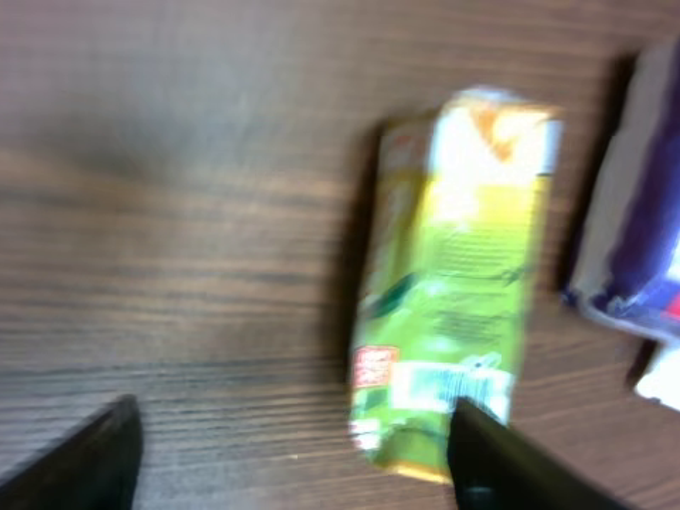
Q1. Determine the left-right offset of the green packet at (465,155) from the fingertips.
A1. right by 5.2 centimeters

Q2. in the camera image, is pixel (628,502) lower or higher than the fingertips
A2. lower

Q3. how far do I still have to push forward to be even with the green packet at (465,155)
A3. 6.9 centimeters

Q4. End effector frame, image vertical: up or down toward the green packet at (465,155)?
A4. up

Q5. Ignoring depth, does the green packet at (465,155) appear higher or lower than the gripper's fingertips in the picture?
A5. higher

